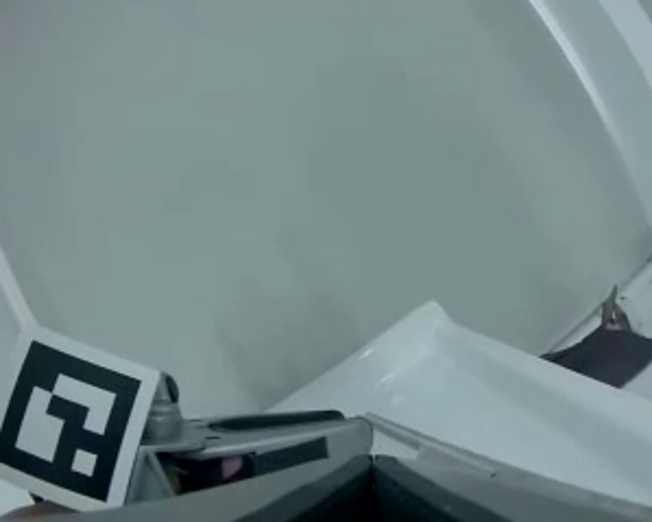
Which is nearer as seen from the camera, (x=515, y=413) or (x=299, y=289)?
(x=515, y=413)

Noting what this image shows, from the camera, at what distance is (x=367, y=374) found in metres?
0.49

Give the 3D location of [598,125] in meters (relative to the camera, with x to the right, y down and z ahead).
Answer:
(0.776, -0.419, 0.745)

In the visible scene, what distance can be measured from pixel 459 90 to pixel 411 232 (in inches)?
14.80

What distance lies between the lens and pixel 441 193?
0.71m

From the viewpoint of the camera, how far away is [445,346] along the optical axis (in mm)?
436

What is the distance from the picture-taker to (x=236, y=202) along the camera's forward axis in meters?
0.69

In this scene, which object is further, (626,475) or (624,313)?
(624,313)

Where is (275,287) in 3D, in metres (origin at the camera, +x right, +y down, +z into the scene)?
(-0.106, 0.054, 0.692)

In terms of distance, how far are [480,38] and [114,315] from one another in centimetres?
110.7

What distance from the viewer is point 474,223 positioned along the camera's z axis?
71.7 centimetres

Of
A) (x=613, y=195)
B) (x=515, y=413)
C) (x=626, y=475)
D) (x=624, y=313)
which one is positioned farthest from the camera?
(x=613, y=195)

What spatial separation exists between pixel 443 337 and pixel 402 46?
0.68 metres

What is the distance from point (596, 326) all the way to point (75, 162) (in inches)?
53.55

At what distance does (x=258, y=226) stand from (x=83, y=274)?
1.364 ft

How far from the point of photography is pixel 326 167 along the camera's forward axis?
0.70m

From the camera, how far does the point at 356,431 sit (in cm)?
17.9

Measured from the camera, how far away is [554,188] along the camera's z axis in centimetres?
73.2

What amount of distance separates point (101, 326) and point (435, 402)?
0.71 metres

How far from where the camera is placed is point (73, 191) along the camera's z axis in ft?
2.21

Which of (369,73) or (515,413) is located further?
(369,73)

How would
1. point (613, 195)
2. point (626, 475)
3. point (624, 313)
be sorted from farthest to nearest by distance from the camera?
point (613, 195), point (624, 313), point (626, 475)

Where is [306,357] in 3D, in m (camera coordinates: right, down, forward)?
(-0.045, 0.206, 0.693)
